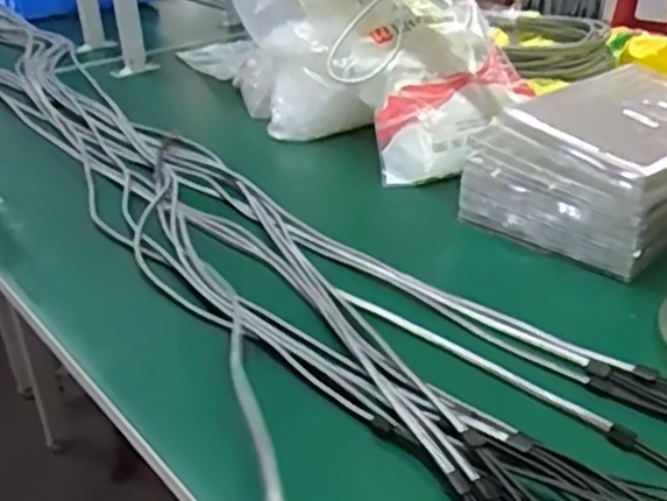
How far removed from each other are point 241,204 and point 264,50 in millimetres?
336

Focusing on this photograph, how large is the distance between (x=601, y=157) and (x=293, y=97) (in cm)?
53.4

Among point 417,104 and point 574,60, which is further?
point 574,60

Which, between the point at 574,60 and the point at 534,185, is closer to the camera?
the point at 534,185

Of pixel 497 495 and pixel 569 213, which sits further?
pixel 569 213

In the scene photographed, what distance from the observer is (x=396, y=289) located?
2.499ft

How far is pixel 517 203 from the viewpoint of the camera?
849 mm

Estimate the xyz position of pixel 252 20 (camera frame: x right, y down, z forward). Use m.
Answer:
(-0.118, -0.335, 1.126)

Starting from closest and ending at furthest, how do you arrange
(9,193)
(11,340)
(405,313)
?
(405,313)
(9,193)
(11,340)

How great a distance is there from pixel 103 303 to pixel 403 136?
430 mm

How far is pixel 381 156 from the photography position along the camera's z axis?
39.77 inches

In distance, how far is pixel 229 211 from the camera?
3.051 feet

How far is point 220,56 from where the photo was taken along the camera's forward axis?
155.9 cm

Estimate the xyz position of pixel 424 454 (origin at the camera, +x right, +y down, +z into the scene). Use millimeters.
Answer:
(67, 150, 561)

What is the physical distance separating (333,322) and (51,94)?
83.4 cm

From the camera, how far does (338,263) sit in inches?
31.94

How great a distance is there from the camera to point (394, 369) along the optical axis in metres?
0.65

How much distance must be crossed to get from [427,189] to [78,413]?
3.359 feet

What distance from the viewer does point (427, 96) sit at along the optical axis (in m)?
1.02

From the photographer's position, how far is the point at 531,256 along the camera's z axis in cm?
83.7

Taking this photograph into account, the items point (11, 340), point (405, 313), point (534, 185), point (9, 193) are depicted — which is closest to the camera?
point (405, 313)

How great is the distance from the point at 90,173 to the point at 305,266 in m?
0.39

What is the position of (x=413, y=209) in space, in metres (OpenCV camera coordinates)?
(0.104, -0.054, 0.990)
